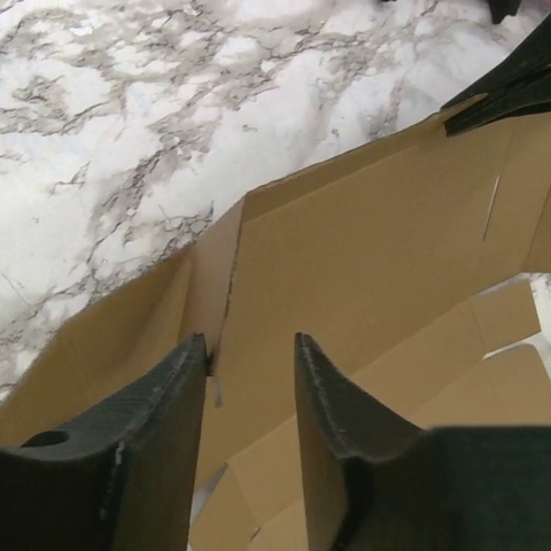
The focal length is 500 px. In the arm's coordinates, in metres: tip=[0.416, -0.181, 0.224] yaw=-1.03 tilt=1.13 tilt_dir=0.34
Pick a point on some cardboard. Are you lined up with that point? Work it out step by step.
Cardboard: at (361, 255)
Going straight down, the gripper lands at: (144, 370)
Error right in the image ≈ 0.104 m
Error up in the image ≈ 0.063 m
Image right, in the arm's axes = (cos(yaw), sin(yaw)) = (cos(-1.03), sin(-1.03)) = (0.515, -0.857)
Image up, in the arm's axes = (-sin(yaw), cos(yaw)) = (0.857, 0.515)
Move = error right × image right + error up × image up = 0.104 × (0.515, -0.857) + 0.063 × (0.857, 0.515) = (0.108, -0.057) m
Goal = tip + move = (0.416, -0.181) + (0.108, -0.057) = (0.524, -0.238) m
Length of the move = √(0.108² + (-0.057)²) = 0.122 m
Lined up (within 0.02 m)? 0.122 ≥ 0.02, so no
